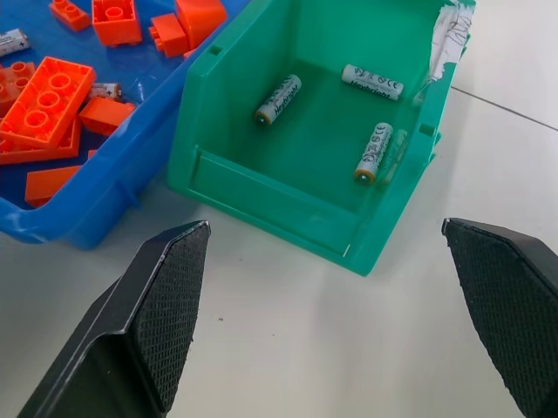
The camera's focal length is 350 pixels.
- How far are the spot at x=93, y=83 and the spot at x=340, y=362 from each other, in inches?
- around 9.7 in
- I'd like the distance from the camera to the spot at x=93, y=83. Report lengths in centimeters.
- around 24.5 cm
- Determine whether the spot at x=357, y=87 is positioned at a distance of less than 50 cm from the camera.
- yes
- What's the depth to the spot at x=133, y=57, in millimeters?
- around 264 mm
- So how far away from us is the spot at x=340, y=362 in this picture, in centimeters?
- around 18.3 cm
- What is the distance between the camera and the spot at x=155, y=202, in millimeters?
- around 209 mm
